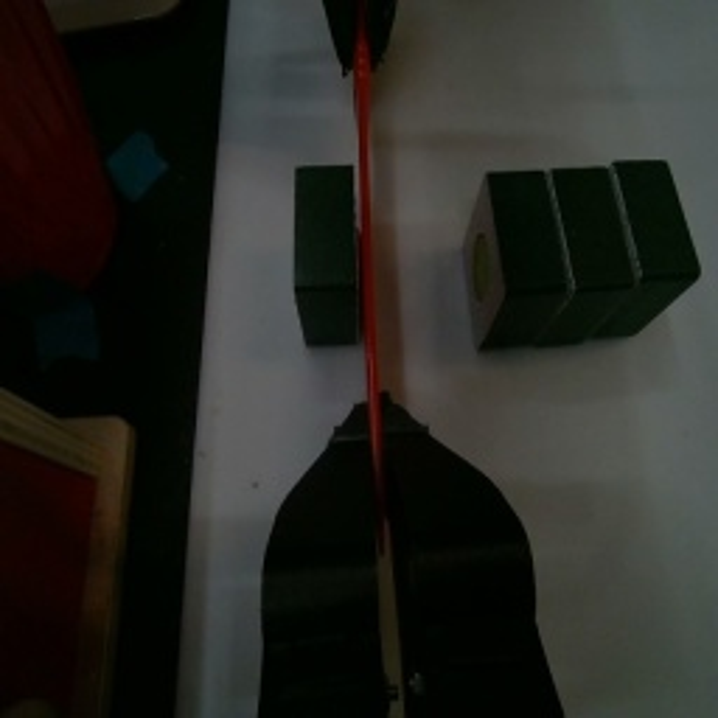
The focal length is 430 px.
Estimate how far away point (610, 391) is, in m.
0.16
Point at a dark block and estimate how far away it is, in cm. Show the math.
Pixel: (318, 304)
Edges: (295, 255), (354, 255)
Size in pixels = 354 - 295 = 59 px
True size ~ 1.8 cm
Distance from the camera = focal length * true size / size in pixels = 430 * 1.8 / 59 = 13.1 cm
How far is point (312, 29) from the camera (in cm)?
19.7
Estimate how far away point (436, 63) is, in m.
0.20
